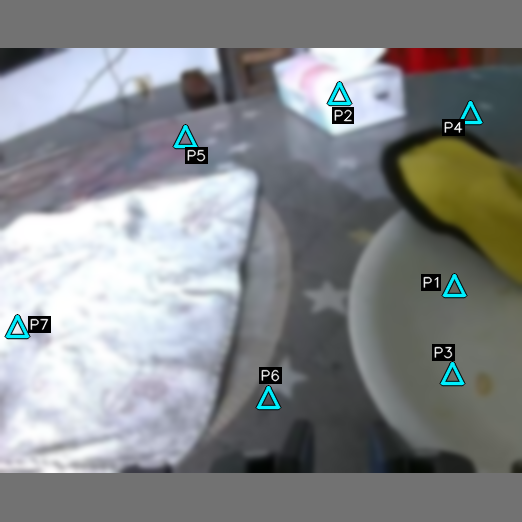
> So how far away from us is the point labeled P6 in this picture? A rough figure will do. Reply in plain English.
The camera is separated from the point labeled P6 by 222 mm.
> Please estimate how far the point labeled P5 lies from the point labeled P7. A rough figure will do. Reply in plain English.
distance from the point labeled P5 to the point labeled P7 is roughly 298 mm
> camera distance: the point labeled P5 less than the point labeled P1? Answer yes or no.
No.
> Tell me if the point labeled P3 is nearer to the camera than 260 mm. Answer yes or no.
Yes.
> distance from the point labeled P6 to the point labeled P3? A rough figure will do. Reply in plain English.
A straight line from the point labeled P6 to the point labeled P3 would be 88 mm long.
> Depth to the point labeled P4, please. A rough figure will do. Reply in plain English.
The depth of the point labeled P4 is 458 mm.
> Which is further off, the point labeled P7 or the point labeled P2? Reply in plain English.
From the camera's viewpoint, the farther of the point labeled P7 and the point labeled P2 is the point labeled P2.
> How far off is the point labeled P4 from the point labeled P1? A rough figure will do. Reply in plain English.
Straight-line distance, the point labeled P1 to the point labeled P4: 304 mm.
